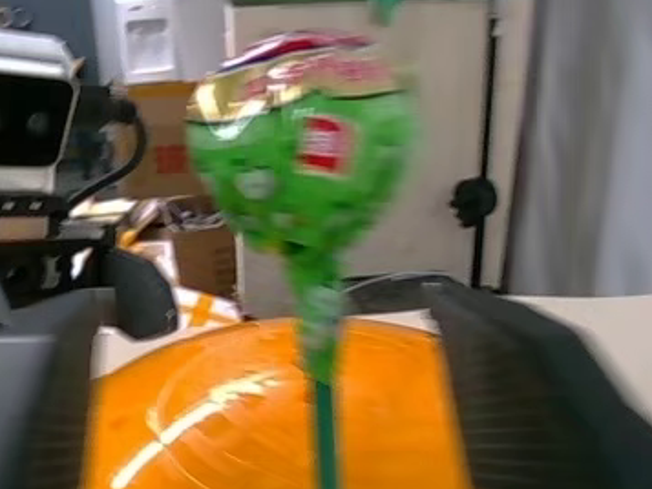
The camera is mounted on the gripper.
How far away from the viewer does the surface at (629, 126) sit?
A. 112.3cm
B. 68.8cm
A
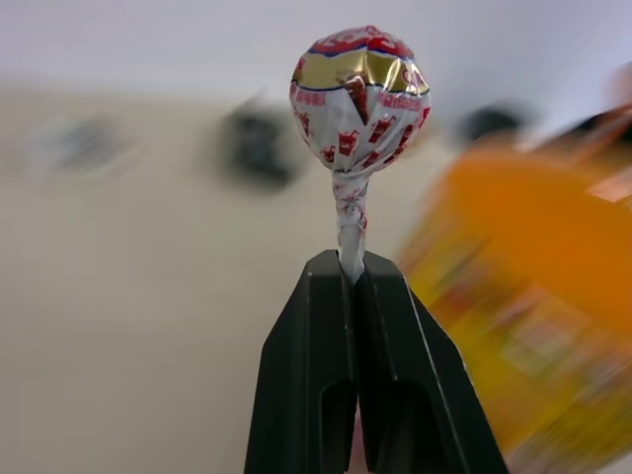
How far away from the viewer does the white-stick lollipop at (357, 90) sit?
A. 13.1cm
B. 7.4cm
B
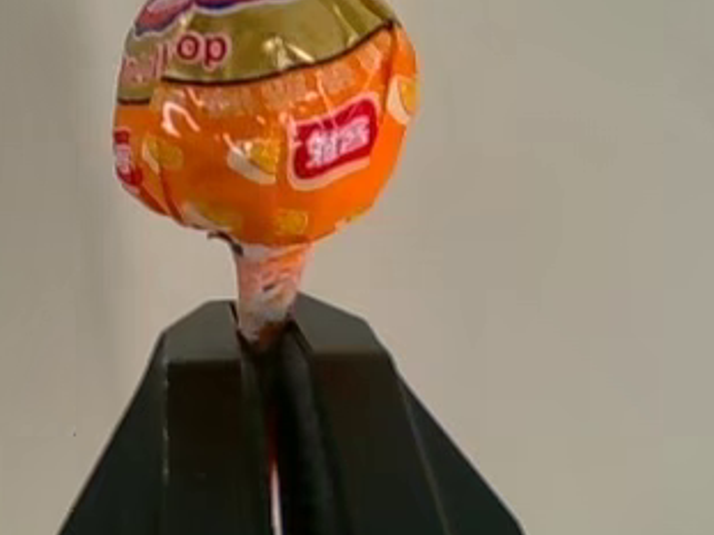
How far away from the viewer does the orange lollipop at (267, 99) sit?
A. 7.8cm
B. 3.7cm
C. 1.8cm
A
